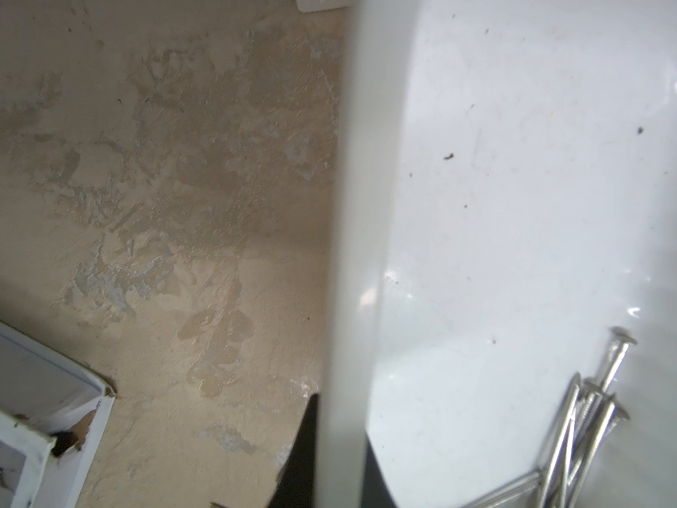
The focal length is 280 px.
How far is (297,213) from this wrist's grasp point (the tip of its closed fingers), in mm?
103

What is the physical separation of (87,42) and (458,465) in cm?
31.5

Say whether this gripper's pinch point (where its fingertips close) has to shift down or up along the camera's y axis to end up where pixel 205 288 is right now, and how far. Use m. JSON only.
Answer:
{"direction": "up", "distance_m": 0.029}

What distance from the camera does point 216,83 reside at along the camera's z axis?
16.1 cm

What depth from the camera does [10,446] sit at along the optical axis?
14.7 centimetres

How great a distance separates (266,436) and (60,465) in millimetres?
125

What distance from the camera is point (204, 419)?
0.186 meters

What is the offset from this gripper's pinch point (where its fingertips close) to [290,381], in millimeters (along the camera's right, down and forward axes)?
(-30, 26, 83)

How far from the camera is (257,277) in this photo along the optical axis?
0.173 meters

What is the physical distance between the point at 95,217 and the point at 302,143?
5.33 inches

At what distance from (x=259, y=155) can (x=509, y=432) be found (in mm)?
204

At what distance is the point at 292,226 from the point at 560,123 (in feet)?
0.453

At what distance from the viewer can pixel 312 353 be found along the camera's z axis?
176 mm

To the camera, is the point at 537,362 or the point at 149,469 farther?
the point at 149,469

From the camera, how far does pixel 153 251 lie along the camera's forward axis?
0.575ft

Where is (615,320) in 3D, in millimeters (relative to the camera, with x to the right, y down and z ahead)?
(145, 32, 149)

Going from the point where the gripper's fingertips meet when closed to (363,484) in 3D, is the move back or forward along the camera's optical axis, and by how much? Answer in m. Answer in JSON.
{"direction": "back", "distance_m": 0.034}

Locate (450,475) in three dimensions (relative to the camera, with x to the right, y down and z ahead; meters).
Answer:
(0.065, 0.120, 0.168)

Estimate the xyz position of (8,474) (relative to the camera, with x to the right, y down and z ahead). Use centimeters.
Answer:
(-17.2, 10.8, 15.0)

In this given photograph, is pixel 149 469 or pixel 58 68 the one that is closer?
pixel 58 68

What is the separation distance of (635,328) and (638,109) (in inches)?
4.04

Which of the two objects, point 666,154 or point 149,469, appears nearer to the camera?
point 666,154

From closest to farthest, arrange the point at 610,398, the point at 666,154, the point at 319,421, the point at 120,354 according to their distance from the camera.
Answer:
the point at 319,421 → the point at 666,154 → the point at 610,398 → the point at 120,354

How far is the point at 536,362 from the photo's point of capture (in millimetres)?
153

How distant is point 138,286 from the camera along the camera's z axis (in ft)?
0.585

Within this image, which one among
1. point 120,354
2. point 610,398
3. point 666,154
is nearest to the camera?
point 666,154

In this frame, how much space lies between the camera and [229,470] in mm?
189
